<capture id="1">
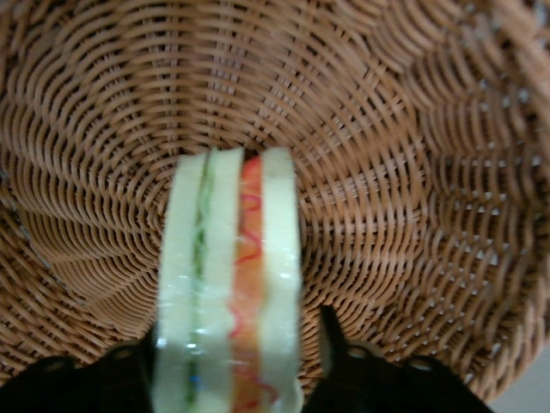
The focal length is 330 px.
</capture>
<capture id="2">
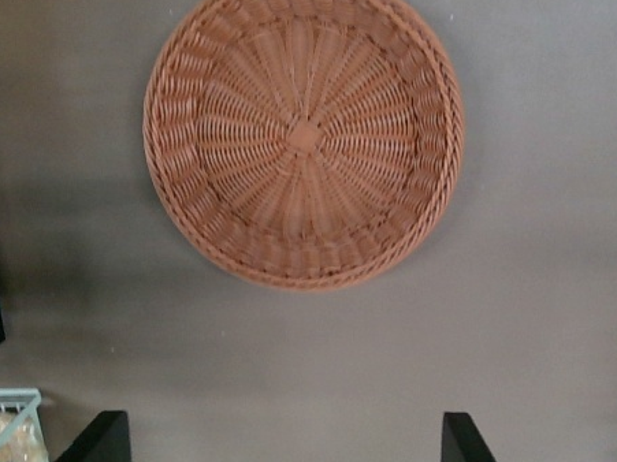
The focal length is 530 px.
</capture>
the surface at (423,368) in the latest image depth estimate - 60.3 cm.
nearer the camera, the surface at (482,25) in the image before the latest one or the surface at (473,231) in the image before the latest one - The surface at (482,25) in the image before the latest one.
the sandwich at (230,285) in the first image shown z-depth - 12.8 cm.
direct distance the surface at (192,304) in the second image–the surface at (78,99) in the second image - 24.3 cm.
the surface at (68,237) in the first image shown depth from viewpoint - 18.4 cm.
